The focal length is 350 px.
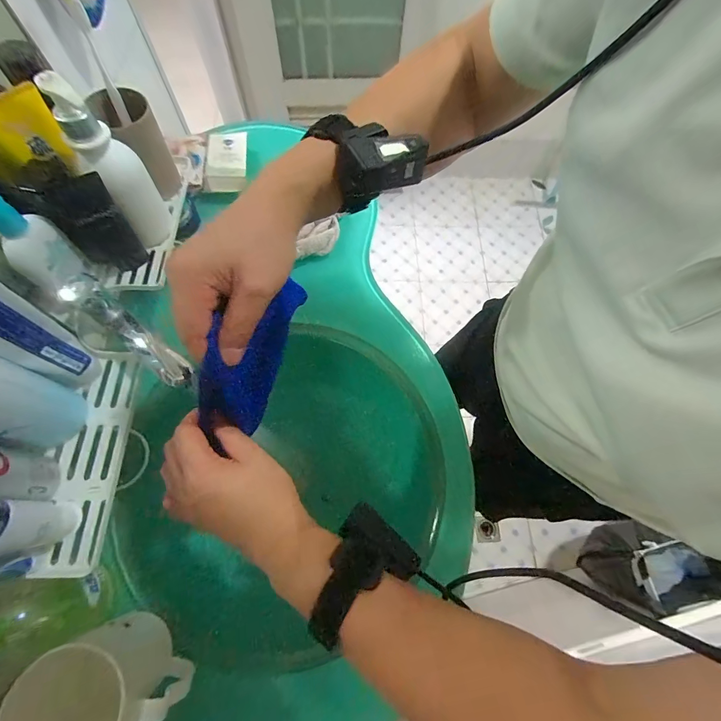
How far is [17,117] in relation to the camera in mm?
306

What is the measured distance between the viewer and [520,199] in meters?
1.76

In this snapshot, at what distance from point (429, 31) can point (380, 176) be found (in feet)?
4.32

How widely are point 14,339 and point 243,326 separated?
0.21m

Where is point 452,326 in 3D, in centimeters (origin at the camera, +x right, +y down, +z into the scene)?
(39.8, -14.8, 151.6)

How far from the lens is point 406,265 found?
1612 millimetres

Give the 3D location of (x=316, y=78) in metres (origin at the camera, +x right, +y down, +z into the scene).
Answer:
(-0.170, -1.099, 1.368)

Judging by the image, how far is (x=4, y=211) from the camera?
12.11 inches

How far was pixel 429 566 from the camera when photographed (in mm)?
411

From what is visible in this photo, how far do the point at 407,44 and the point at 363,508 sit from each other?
1457 millimetres

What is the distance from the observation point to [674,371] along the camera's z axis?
0.18m

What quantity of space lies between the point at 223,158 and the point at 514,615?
1.30 meters

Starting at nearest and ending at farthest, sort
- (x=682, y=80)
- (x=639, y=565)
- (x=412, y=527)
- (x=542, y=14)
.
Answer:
(x=682, y=80), (x=542, y=14), (x=412, y=527), (x=639, y=565)

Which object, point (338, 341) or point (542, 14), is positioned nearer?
point (542, 14)

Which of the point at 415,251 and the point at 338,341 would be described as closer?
the point at 338,341

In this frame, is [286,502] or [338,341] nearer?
[286,502]

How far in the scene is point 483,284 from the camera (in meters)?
1.64

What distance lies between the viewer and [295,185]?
0.24 m

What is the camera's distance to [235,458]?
0.943 ft

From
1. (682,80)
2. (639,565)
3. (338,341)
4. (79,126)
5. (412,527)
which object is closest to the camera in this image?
(682,80)

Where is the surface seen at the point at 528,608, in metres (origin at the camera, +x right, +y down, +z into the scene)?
(0.480, 0.708, 1.004)

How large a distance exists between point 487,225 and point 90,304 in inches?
67.85

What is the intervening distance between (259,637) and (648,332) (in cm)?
47.1
